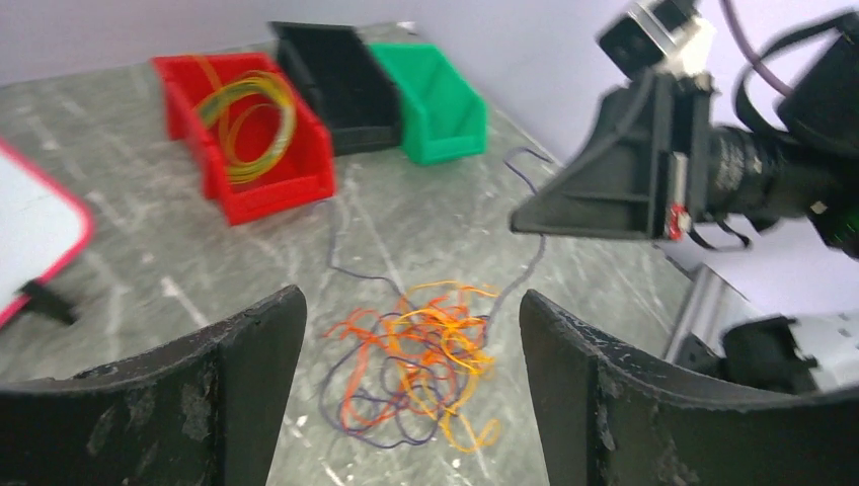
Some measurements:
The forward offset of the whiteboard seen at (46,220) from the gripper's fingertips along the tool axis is 129 millimetres.
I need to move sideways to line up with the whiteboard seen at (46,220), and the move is 273 millimetres to the left.
